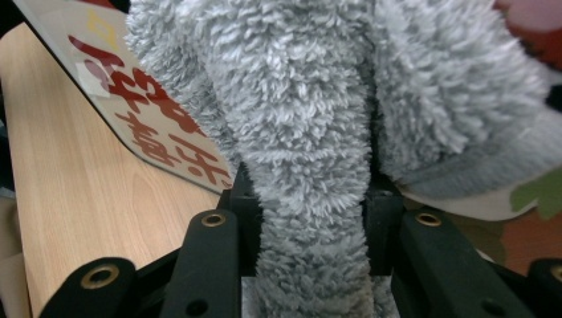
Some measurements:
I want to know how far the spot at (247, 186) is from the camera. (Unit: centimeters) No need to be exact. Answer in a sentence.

In camera coordinates, the spot at (247, 186) has a depth of 8 cm.

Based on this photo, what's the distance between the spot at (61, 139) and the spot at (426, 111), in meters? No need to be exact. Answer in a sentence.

The spot at (61, 139) and the spot at (426, 111) sit about 0.36 m from each other.

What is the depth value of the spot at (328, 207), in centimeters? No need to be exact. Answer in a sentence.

In this image, the depth of the spot at (328, 207) is roughly 7 cm.

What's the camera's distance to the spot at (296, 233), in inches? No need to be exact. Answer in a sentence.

The spot at (296, 233) sits 3 in from the camera.

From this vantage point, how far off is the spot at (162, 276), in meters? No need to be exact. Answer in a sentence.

The spot at (162, 276) has a depth from the camera of 0.07 m.

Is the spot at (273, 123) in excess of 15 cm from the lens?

no

